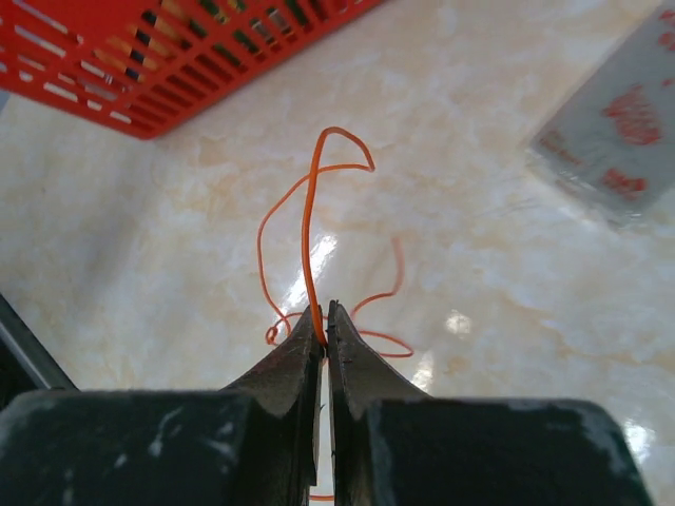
which farther point (503,369) or point (275,136): point (275,136)
depth to point (350,193): 30.1 cm
sensor-to-point (435,278) distance: 26.7 cm
